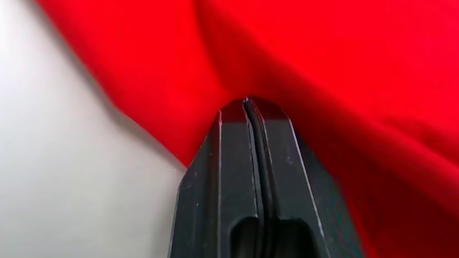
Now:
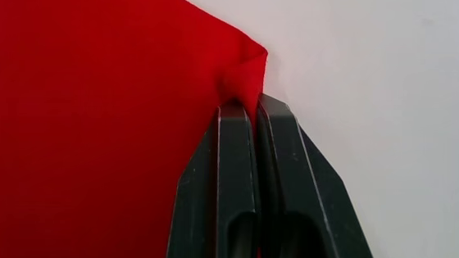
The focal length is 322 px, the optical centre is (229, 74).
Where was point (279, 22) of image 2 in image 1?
out of view
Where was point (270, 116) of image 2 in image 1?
on the gripper
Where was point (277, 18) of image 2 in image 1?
out of view
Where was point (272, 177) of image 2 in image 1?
on the gripper
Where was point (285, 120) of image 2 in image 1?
on the gripper
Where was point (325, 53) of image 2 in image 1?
out of view
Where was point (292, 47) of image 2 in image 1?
out of view
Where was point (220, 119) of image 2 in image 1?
on the gripper
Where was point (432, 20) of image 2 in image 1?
out of view
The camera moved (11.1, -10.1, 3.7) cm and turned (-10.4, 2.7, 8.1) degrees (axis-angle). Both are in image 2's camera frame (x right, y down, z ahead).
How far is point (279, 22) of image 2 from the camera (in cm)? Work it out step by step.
In image 1: out of view, so can't triangulate
Depth ≈ 11.3 cm
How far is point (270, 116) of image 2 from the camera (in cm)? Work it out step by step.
In image 1: it moves with the camera, so can't triangulate
Depth ≈ 7.3 cm
